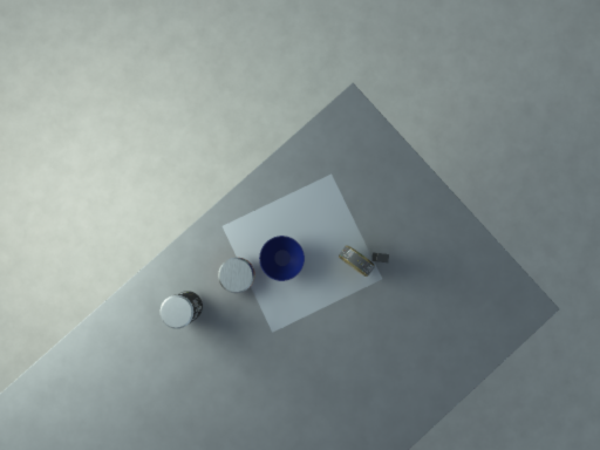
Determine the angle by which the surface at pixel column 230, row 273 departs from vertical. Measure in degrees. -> 90°
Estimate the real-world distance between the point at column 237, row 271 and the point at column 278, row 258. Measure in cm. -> 11 centimeters
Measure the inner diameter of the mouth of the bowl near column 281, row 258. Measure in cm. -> 10 centimeters
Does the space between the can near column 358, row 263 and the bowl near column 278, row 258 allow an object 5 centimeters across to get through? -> yep
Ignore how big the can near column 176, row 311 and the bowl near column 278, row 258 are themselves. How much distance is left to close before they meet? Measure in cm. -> 17 centimeters
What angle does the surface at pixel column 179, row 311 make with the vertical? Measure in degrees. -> 90°
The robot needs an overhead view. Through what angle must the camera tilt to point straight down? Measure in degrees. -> 3°
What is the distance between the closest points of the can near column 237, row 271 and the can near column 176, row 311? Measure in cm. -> 6 centimeters
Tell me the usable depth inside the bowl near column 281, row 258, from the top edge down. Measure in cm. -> 5 centimeters
